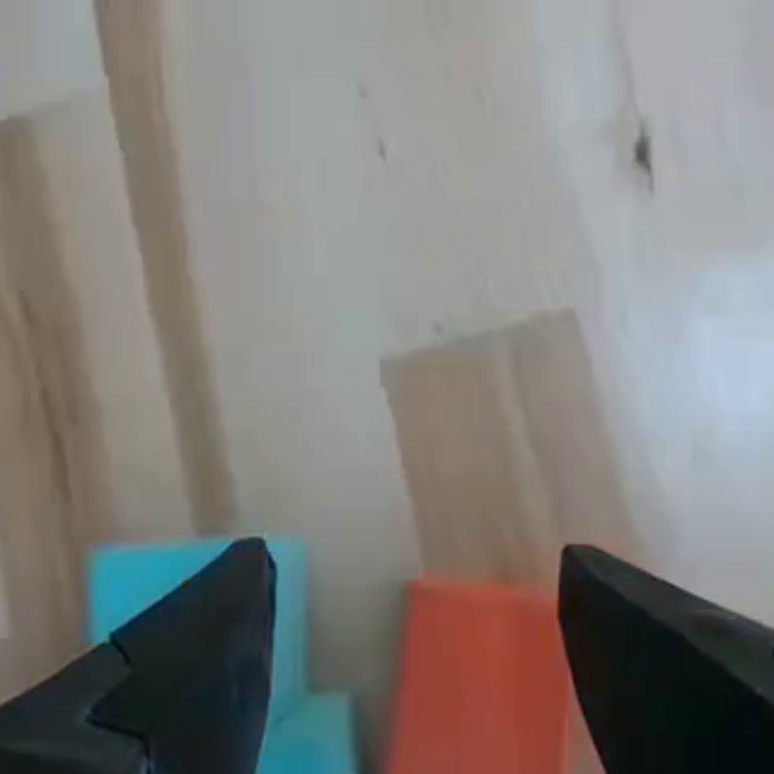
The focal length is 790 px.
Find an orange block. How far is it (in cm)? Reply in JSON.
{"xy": [470, 702], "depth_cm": 12.5}
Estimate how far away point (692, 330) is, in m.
0.140
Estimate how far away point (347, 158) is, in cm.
15.7
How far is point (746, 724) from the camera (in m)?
0.062
